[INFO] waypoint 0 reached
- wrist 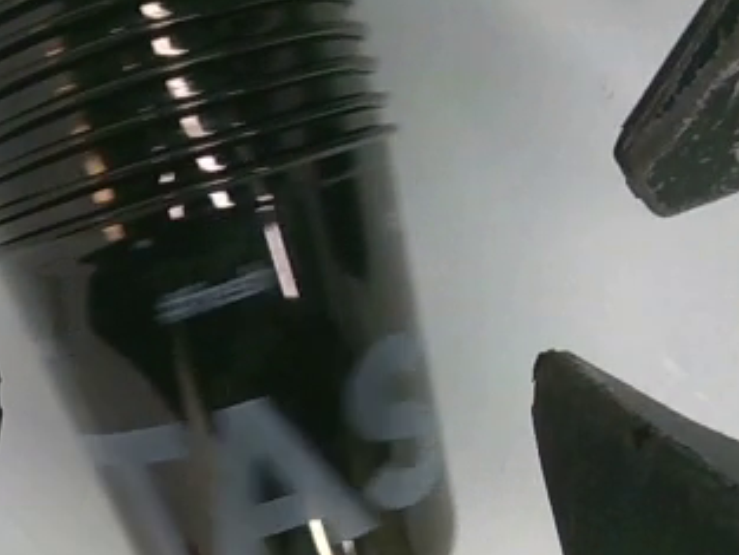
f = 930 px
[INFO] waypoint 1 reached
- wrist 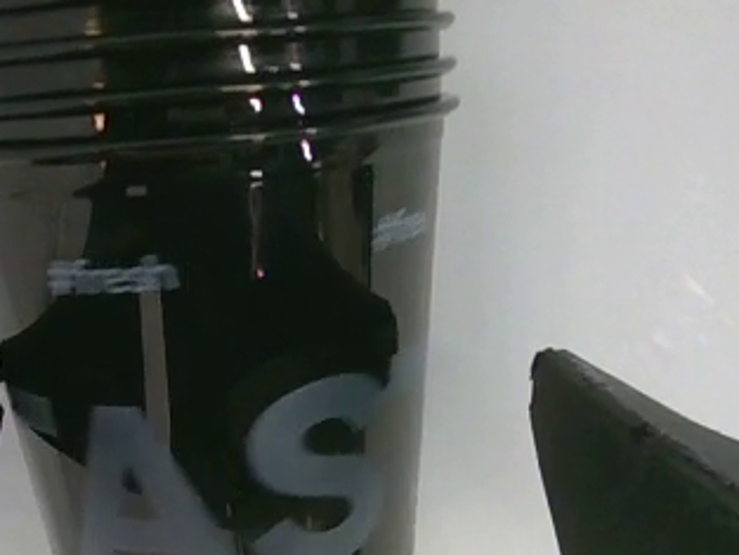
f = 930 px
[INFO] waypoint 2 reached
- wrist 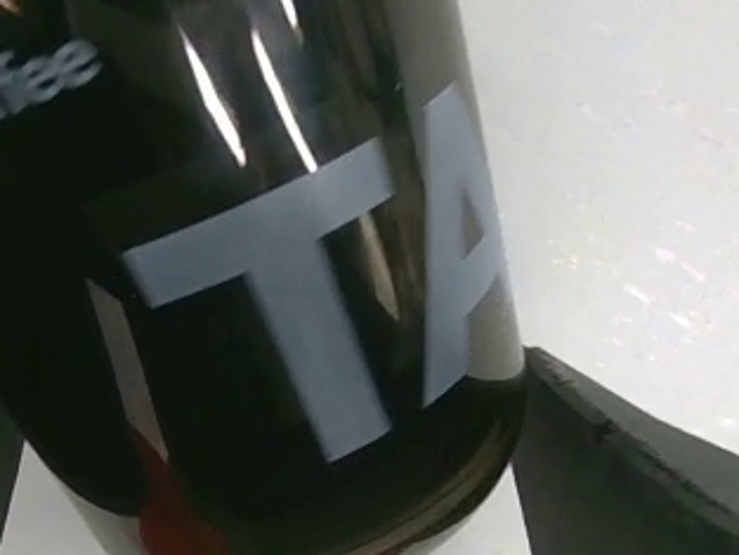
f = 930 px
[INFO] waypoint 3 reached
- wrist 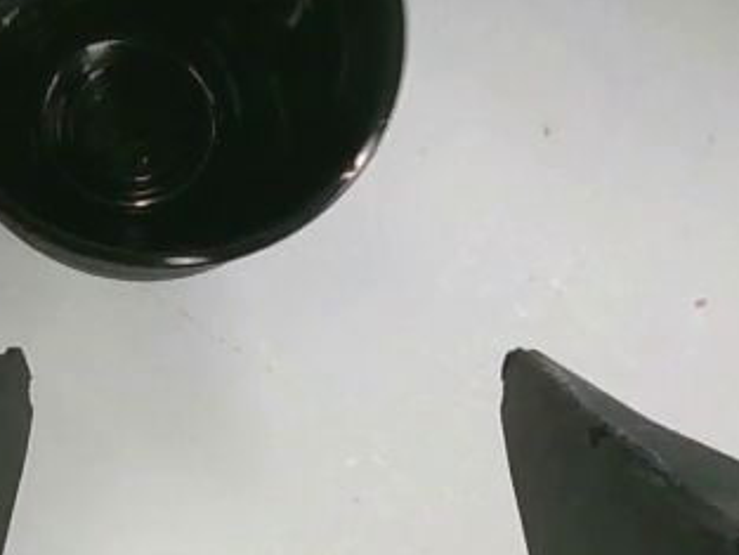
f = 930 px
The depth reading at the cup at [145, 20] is 0.23 m.
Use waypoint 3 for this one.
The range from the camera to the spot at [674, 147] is 0.35 m.
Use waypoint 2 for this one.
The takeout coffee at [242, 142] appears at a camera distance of 0.09 m.
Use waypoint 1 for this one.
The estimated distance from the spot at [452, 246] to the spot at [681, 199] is 0.05 m.
